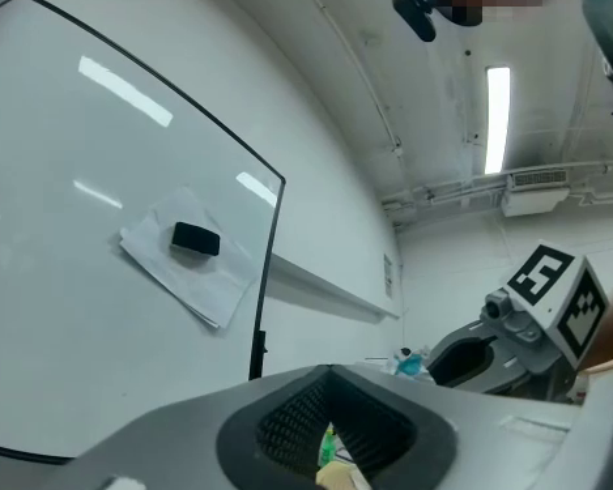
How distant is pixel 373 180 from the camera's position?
2.56 meters

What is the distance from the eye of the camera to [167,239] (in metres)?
0.41

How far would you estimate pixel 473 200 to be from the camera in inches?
102.89

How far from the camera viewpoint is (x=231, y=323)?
493 mm

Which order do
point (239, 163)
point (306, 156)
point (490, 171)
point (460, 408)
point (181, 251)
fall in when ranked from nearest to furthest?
point (460, 408), point (181, 251), point (239, 163), point (306, 156), point (490, 171)

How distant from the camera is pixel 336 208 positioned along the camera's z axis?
1.58 metres

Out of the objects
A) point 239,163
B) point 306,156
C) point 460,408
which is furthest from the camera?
point 306,156

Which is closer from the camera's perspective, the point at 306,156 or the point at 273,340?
the point at 273,340

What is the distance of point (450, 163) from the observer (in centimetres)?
220.0

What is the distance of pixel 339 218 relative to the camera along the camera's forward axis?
5.182ft

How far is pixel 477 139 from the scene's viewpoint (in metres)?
1.78

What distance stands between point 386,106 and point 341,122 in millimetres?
512

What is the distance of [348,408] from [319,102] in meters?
2.29

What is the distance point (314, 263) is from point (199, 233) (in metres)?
0.78

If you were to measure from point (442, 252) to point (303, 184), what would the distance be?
2.75m

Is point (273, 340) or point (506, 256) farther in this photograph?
point (506, 256)

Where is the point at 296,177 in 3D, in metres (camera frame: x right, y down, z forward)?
(-0.068, -0.417, 1.205)

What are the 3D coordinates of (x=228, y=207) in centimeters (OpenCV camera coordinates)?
(-22.7, -11.2, 56.7)

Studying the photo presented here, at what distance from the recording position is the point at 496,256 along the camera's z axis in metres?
2.22

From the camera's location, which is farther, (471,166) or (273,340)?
(471,166)

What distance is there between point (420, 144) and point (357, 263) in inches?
69.13

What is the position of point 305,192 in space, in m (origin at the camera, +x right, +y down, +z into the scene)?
(-0.012, -0.331, 1.247)

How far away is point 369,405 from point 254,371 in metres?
0.56
